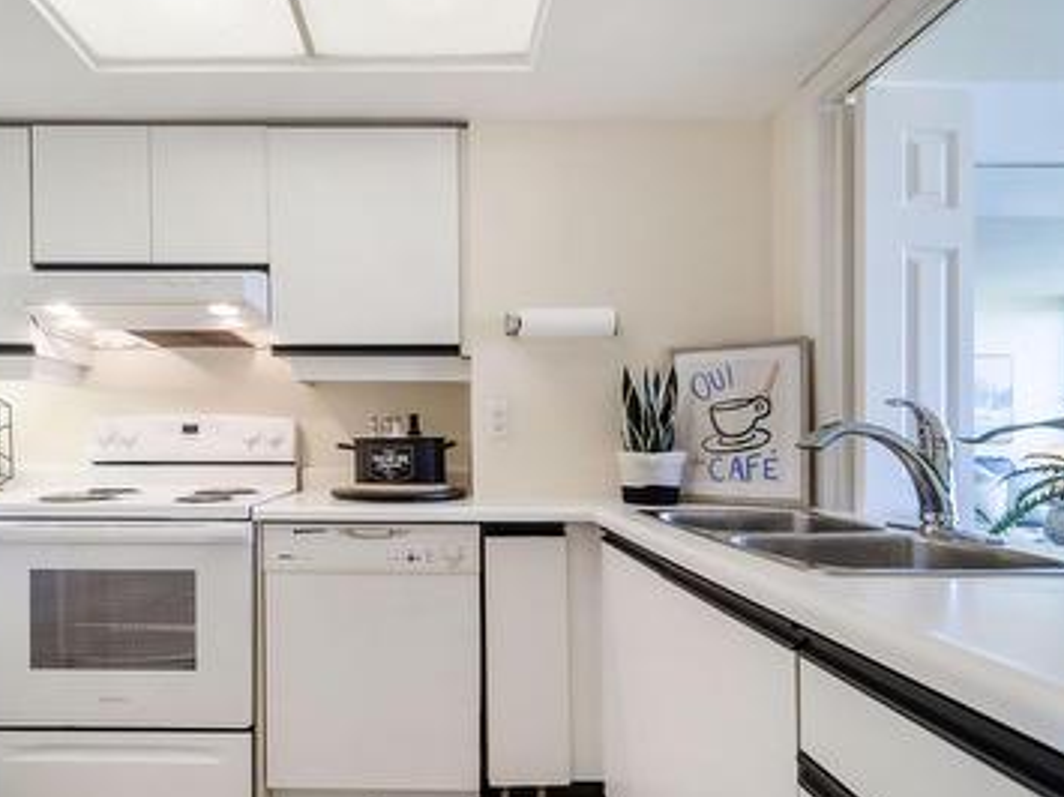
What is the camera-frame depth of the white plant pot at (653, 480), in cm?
209.8
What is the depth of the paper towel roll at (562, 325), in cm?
218.2
